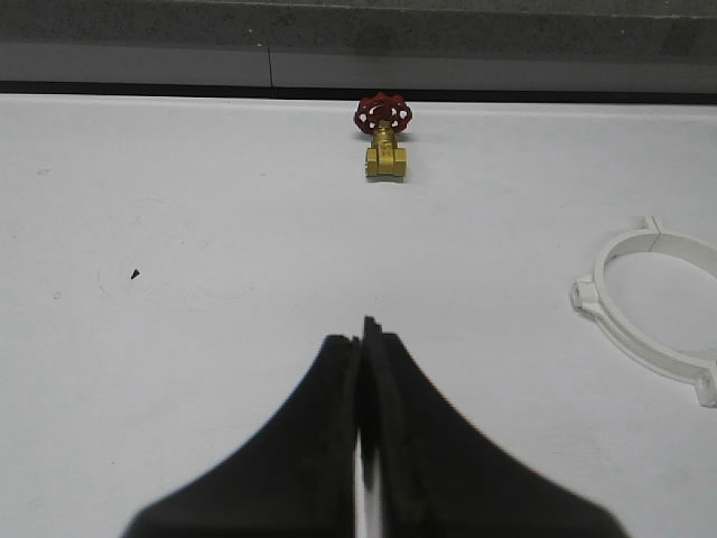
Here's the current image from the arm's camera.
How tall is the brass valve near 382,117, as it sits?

about 1.7 in

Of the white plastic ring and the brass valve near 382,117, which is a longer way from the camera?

the brass valve

